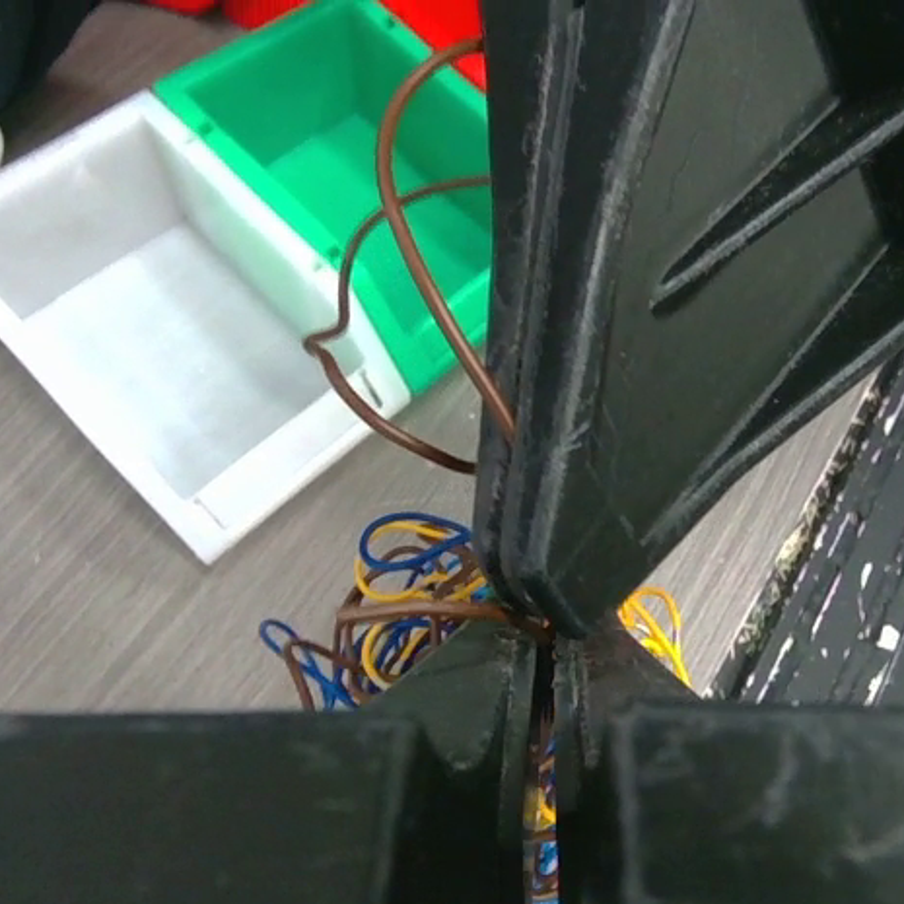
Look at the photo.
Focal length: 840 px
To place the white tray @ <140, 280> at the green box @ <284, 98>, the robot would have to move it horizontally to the right in the image.
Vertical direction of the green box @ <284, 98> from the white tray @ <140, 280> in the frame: up
